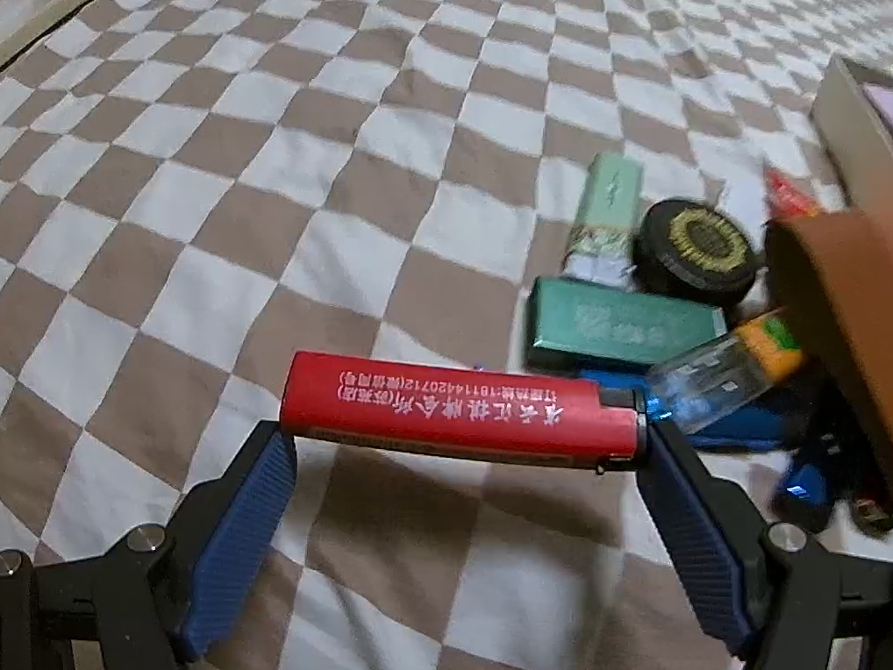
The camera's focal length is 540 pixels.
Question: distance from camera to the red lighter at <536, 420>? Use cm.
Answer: ~10.4 cm.

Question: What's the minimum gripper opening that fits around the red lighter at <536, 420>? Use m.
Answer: ~0.018 m.

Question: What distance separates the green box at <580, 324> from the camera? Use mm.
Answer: ~160 mm.

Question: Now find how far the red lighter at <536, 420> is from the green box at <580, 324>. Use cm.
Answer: ~6.2 cm.

